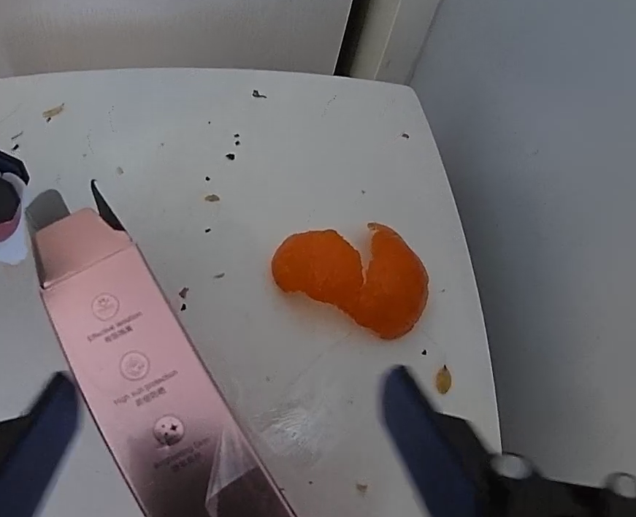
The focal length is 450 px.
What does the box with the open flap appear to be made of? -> It appears to be made of thin cardboard with a shiny finish.
Camera distance of the spot at <270, 79>? A rough figure will do. -> 27cm
How much farther into the scene does the spot at <182, 87> lie than the long pink carton at <204, 431>? A rough figure will do. -> 15cm
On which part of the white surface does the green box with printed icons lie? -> The box is pink, not green; it lies on the left.
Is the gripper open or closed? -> The gripper is open.
